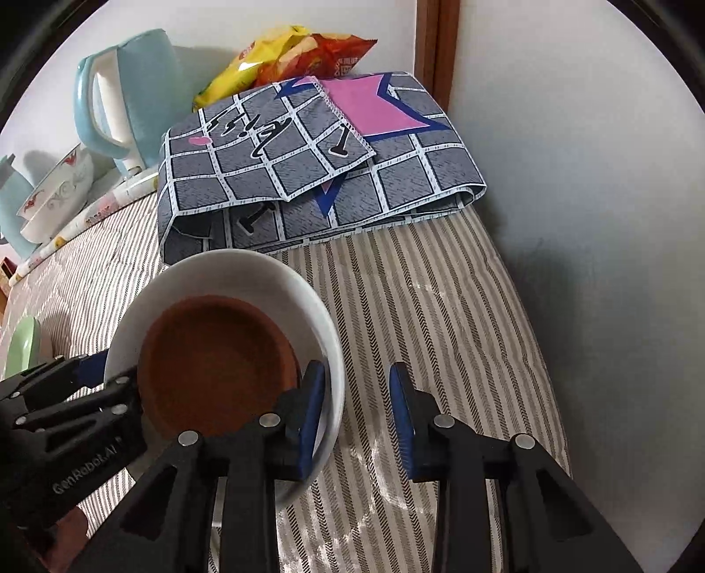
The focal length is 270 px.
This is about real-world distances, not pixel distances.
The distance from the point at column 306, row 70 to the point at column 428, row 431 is 11.8 inches.
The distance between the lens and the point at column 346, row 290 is 6.9 inches.
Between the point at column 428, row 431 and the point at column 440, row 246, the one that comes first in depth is the point at column 428, row 431.
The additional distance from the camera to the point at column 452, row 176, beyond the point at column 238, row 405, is 2.5 inches.
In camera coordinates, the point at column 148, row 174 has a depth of 8.7 inches.
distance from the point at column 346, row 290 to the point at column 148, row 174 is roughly 11.0 inches
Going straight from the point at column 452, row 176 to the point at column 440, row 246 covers 2.1 inches.
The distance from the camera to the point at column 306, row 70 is 7.6 inches.
